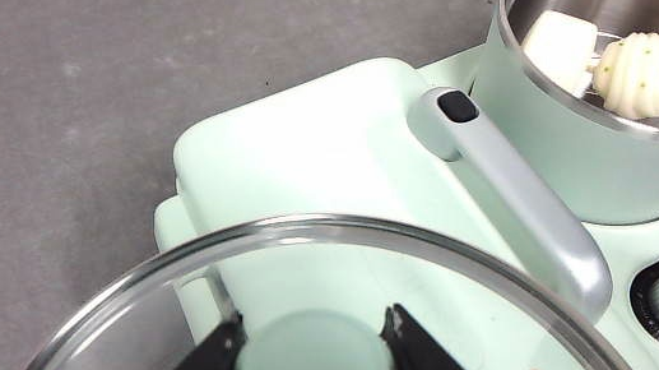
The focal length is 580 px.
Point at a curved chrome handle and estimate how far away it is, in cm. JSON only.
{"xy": [558, 253], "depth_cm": 25.7}
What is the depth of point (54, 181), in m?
0.430
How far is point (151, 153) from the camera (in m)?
0.444
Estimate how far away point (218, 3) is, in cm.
53.9
